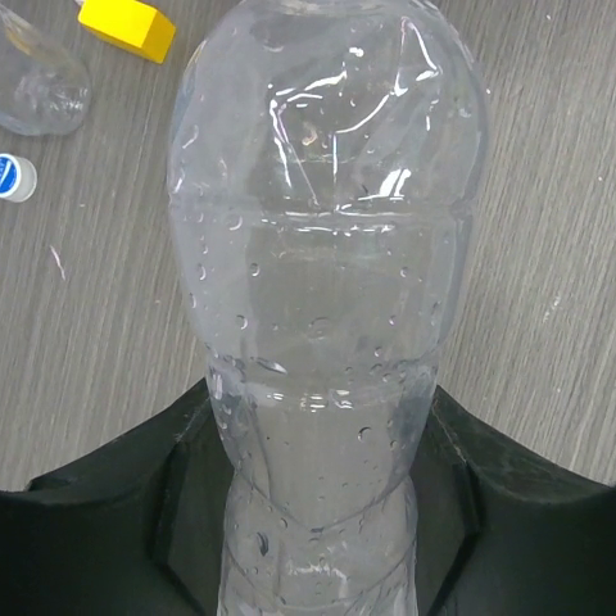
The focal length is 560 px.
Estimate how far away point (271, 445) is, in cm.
8.9
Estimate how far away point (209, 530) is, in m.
0.106
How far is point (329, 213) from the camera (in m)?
0.078
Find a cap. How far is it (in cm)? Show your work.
Position in the image: (12, 172)
Opposite edges: (4, 198), (16, 157)
Apparent size = √((16 − 4)² + (198 − 157)²) = 43 px
Real size ≈ 2.8 cm
Distance from the camera = focal length × real size / apparent size = 560 × 2.8 / 43 = 36.5 cm
